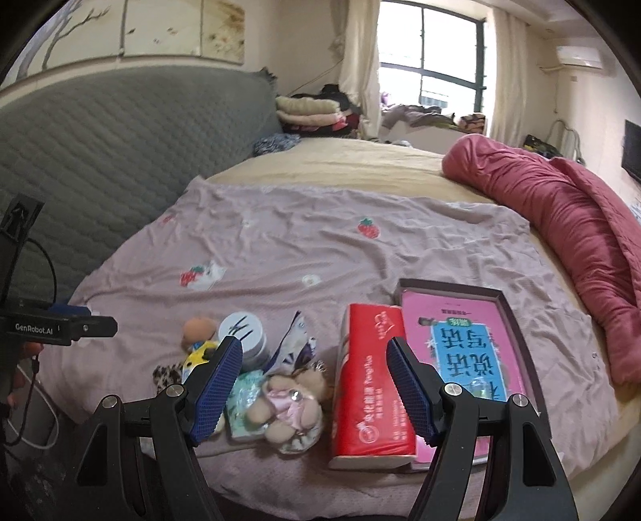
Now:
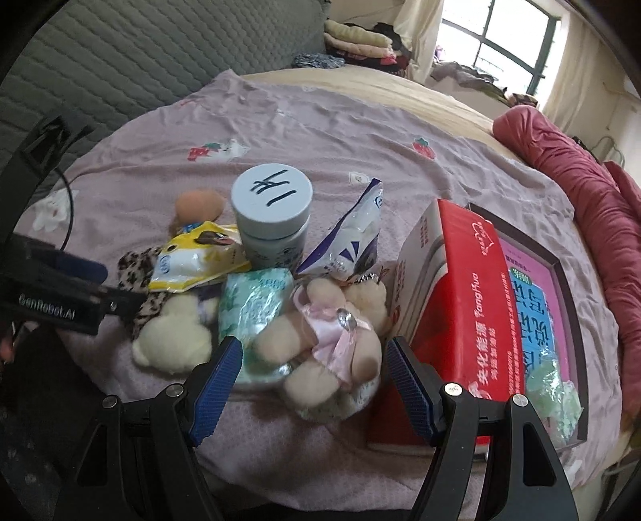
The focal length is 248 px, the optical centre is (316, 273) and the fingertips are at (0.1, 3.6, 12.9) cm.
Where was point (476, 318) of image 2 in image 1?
[366, 385]
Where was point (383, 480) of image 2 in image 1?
[347, 490]
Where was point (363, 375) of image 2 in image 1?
[308, 424]
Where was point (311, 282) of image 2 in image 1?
[271, 378]
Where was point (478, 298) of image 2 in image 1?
[369, 371]
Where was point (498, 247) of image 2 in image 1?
[397, 327]
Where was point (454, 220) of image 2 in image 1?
[359, 319]
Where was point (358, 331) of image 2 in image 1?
[304, 400]
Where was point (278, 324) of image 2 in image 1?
[257, 402]
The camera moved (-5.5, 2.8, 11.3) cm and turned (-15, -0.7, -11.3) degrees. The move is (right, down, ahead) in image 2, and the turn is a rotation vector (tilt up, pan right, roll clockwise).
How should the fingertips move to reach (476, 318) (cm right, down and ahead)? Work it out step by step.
In image 1: (366, 385)
Lens distortion: too large to triangulate
Depth by eye ≈ 11.2 cm
Right of the camera ≈ 8.7 cm
Down from the camera ≈ 2.4 cm
From the fingertips = (right, down, depth) - fingertips = (8.7, 2.4, 11.2) - (0.1, 3.6, 12.9) = (8.6, -1.2, -1.7) cm
If I closed now, would that point be between the fingertips? no
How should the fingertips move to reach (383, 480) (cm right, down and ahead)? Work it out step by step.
In image 1: (347, 490)
Lens distortion: too large to triangulate
Depth by eye ≈ 12.9 cm
Right of the camera ≈ 4.9 cm
Down from the camera ≈ 15.2 cm
From the fingertips = (right, down, depth) - fingertips = (4.9, 15.2, 12.9) - (0.1, 3.6, 12.9) = (4.8, 11.6, 0.0) cm
If I closed now, would that point be between the fingertips? no
